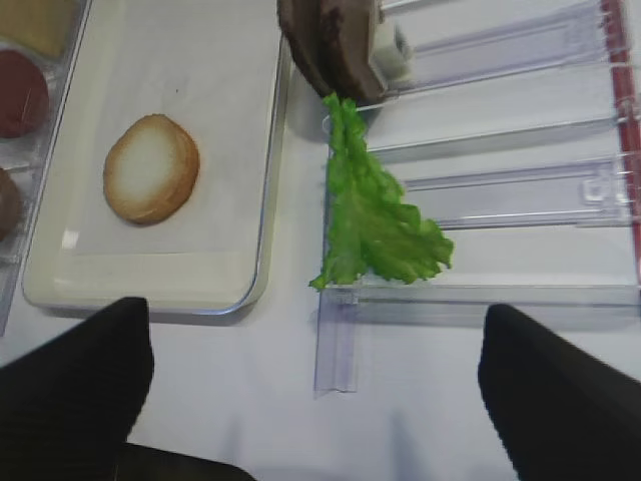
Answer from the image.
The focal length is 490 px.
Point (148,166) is 20 mm above the table.
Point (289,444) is 0 mm above the table.
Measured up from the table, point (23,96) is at 25 mm.
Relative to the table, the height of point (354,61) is 61 mm.
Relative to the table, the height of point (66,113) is 23 mm.
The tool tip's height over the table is 180 mm.
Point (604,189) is 0 mm above the table.
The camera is 291 mm above the table.
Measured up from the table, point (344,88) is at 49 mm.
